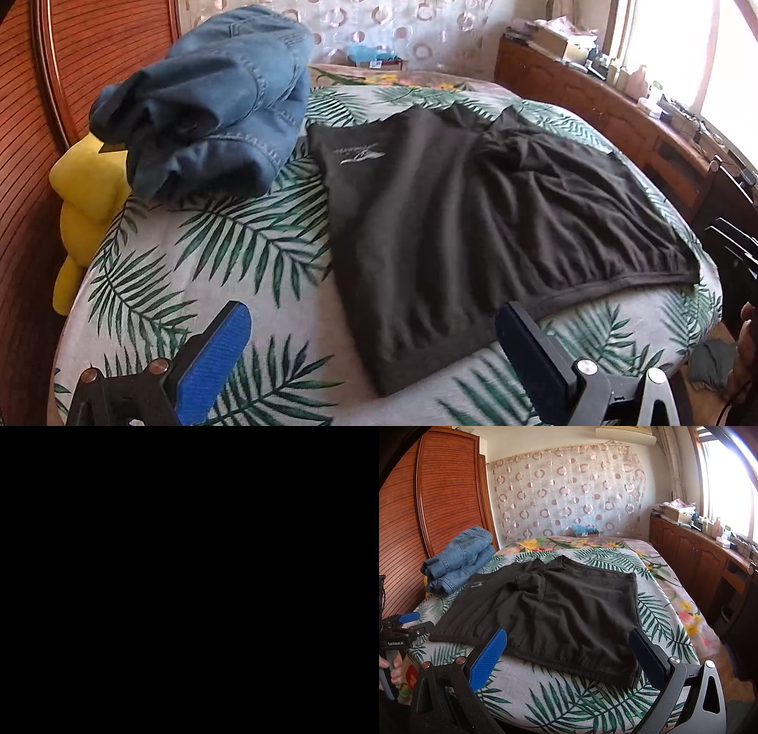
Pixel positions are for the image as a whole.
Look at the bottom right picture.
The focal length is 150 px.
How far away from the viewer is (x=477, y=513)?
3.164ft

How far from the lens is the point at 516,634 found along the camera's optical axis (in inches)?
7.93

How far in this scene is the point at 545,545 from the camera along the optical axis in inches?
46.75

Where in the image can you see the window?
(729,480)

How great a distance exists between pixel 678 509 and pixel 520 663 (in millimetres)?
1741

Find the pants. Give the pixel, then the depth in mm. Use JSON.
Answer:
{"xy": [559, 606], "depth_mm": 245}

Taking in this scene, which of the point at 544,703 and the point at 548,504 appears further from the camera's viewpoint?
the point at 548,504

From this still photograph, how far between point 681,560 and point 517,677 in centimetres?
155.7

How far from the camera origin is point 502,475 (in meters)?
1.47

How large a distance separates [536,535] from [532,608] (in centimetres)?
193.7

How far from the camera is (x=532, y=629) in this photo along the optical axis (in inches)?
8.11

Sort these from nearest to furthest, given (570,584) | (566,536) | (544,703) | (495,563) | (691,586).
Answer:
1. (544,703)
2. (570,584)
3. (495,563)
4. (691,586)
5. (566,536)

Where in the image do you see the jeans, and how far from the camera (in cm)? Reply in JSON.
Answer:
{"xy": [459, 563], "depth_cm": 32.0}

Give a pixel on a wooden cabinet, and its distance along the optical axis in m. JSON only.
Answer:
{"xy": [691, 558], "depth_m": 0.959}

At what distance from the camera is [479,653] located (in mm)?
74

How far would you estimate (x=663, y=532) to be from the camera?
1380mm

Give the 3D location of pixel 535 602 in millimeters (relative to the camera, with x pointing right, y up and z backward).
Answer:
(-59, -23, -257)

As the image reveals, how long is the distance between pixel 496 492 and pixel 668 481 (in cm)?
241.9

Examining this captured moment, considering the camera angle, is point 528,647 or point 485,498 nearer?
point 528,647

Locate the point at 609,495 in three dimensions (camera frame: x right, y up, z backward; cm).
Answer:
(51.1, 118.4, -155.6)

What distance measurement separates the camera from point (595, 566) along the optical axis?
0.36 metres
